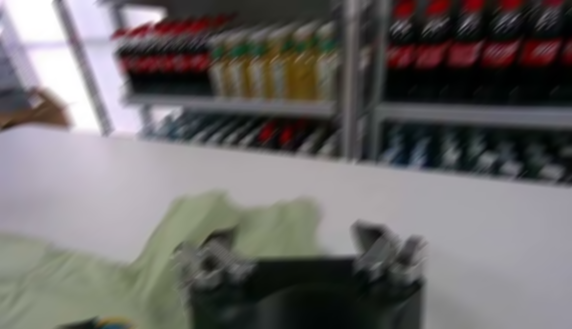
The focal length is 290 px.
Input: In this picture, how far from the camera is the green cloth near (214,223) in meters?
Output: 0.271 meters.
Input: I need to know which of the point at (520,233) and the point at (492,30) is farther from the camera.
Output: The point at (492,30).
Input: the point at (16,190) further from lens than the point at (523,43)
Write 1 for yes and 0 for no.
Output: 0
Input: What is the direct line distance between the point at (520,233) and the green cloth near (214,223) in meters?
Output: 0.264 meters.
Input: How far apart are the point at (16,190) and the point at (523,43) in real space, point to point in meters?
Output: 0.935 meters.
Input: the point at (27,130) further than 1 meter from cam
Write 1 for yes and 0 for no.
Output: 0
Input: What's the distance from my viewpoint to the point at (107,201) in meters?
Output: 0.344 meters.
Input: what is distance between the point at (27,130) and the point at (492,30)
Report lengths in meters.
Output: 1.021 meters.
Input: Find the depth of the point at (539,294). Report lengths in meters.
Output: 0.195 meters.
